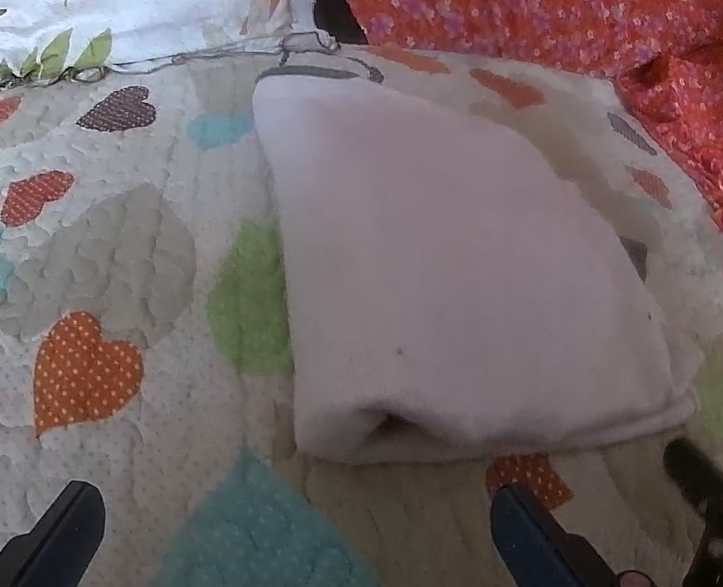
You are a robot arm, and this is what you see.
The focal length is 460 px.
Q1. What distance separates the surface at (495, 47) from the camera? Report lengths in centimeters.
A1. 56.3cm.

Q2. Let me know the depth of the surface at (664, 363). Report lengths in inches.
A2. 7.4in.

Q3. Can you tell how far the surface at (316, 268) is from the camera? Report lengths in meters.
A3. 0.166m.

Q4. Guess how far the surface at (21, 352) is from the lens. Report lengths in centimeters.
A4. 17.0cm.

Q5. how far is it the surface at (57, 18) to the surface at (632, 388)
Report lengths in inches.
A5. 21.6in.

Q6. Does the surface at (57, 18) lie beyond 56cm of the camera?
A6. No.

